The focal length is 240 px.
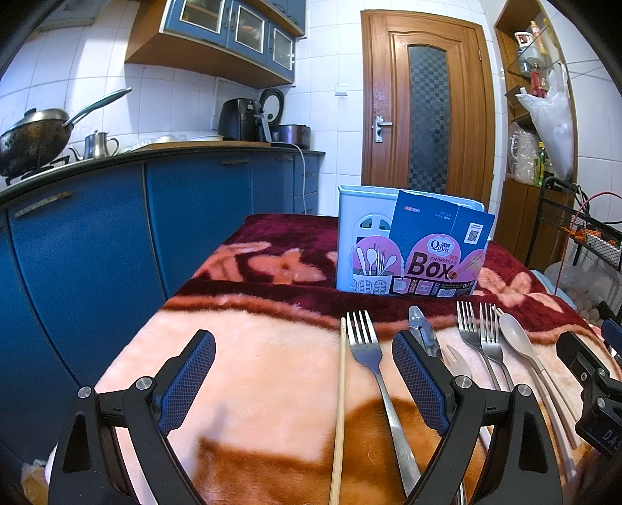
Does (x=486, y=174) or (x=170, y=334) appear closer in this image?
(x=170, y=334)

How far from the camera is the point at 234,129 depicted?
1.022 meters

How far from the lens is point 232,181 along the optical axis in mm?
796

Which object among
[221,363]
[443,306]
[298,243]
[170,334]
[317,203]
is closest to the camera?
[221,363]

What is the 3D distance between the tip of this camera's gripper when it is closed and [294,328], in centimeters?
7.6

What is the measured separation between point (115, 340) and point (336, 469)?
2.126 ft

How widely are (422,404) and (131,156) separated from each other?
2.108 feet

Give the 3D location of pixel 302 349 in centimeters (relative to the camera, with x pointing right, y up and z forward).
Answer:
(-0.2, -6.6, 18.0)

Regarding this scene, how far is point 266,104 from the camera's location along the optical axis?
4.166ft

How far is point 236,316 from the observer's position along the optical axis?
0.217 metres

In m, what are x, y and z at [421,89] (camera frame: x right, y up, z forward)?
(0.709, 1.081, 1.046)

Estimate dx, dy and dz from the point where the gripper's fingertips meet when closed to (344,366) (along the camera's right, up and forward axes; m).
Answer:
(0.028, -0.038, 0.033)

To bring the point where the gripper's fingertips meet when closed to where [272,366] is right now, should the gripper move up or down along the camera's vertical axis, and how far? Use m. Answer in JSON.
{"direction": "down", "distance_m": 0.039}

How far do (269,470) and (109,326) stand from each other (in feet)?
1.973

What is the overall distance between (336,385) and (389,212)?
164 mm

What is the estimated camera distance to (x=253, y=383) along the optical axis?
0.487 ft

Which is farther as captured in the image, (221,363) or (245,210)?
(245,210)

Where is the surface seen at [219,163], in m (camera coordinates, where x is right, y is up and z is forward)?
(-0.287, 0.340, 0.707)

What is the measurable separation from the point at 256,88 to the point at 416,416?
1.918 metres

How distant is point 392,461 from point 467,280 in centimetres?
22.6

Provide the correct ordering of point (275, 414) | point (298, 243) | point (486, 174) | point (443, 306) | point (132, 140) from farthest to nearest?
1. point (486, 174)
2. point (132, 140)
3. point (298, 243)
4. point (443, 306)
5. point (275, 414)

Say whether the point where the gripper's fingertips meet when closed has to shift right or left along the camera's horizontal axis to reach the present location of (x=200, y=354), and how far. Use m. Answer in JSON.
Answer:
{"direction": "left", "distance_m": 0.045}

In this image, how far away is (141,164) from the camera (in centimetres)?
45.7

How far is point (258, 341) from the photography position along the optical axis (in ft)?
0.615

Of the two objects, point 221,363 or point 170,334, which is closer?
point 221,363

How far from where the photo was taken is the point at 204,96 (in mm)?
1036

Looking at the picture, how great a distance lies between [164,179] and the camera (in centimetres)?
53.3
